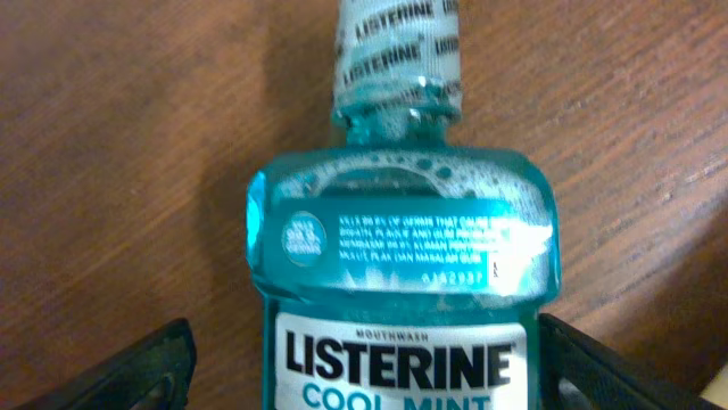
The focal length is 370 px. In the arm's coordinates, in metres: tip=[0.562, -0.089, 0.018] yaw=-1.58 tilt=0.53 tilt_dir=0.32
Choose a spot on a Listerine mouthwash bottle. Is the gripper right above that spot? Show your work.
Listerine mouthwash bottle: pixel (403, 234)
Spot straight below the gripper: (360, 336)
Gap right in the picture: about 0.013 m
Gap up in the picture: about 0.027 m
Picture right, in the arm's axes = (cos(yaw), sin(yaw)) = (cos(-1.58), sin(-1.58)) = (-0.009, -1.000)
Picture up, in the arm's axes = (-sin(yaw), cos(yaw)) = (1.000, -0.009)
Move = gap right * picture right + gap up * picture up = 0.013 * (-0.009, -1.000) + 0.027 * (1.000, -0.009) = (0.027, -0.013) m
Goal = tip + move = (0.562, -0.089) + (0.027, -0.013) = (0.589, -0.102) m
Length of the move = sqrt(0.027^2 + (-0.013)^2) = 0.030 m
Lined up (within 0.02 m)? 0.030 >= 0.02, so no
